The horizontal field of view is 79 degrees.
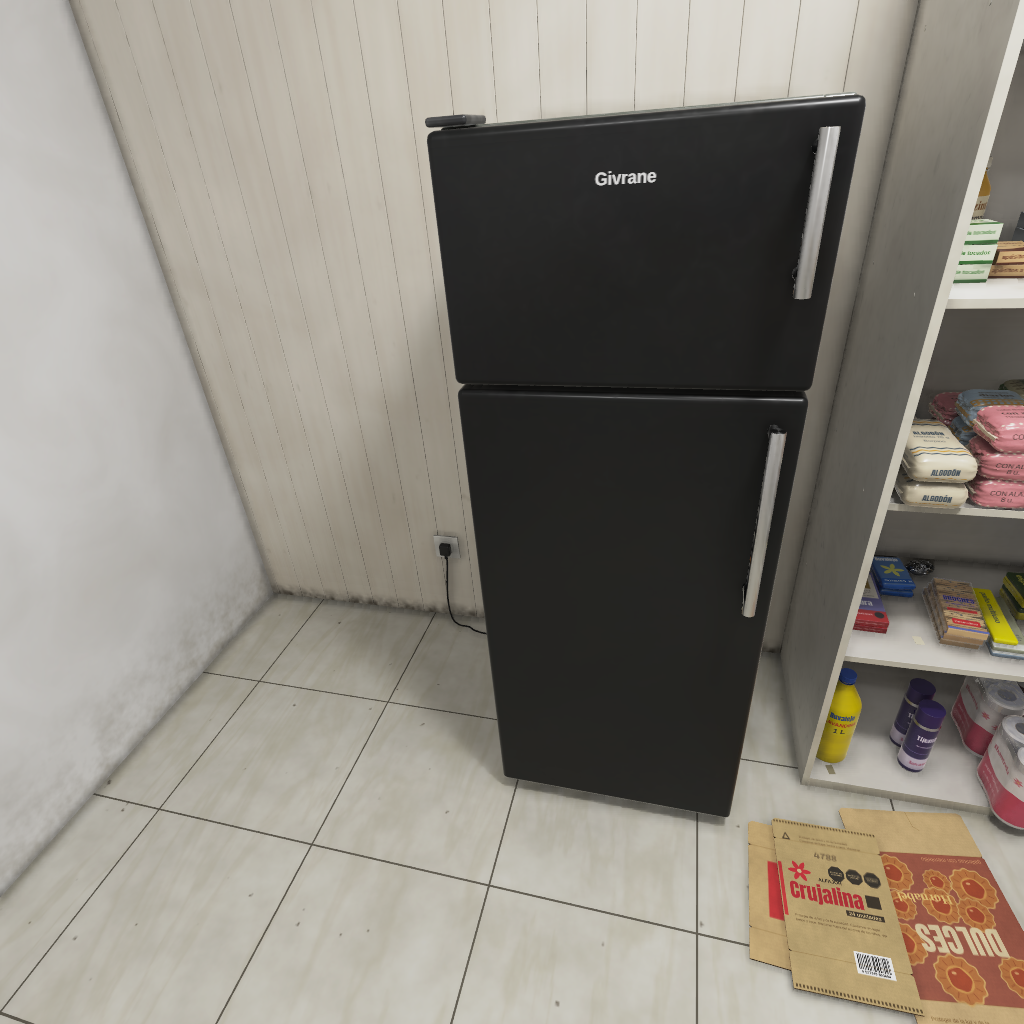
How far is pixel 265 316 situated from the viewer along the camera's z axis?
68.85 inches

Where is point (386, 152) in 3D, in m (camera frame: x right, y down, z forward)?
(-0.294, -0.843, 1.444)

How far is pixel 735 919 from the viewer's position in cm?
129.2

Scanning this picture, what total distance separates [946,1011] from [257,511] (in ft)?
7.16

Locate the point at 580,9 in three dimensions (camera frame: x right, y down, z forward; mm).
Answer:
(136, -994, 1218)

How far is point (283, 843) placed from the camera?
150.4 centimetres

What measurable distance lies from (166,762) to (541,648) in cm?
119.7

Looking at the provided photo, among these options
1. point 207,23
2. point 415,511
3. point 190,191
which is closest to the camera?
point 207,23

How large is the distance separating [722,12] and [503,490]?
100.0 cm

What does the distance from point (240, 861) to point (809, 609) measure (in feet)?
5.03

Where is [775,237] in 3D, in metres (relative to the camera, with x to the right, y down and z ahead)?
(0.343, -0.357, 0.801)

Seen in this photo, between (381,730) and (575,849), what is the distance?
64.2 centimetres

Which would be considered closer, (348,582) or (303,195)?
(303,195)

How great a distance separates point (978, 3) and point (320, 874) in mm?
1986

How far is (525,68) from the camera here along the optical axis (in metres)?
1.29

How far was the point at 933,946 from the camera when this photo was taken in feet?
4.00

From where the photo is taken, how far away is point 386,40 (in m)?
1.33

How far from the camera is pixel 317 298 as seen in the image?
1.68 metres

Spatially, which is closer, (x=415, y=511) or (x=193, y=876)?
(x=193, y=876)

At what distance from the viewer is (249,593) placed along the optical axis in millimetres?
2228

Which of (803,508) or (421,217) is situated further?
(803,508)

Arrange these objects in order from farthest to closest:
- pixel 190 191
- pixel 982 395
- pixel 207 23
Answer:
pixel 190 191 → pixel 207 23 → pixel 982 395

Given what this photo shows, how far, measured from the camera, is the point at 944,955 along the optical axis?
120.7 cm
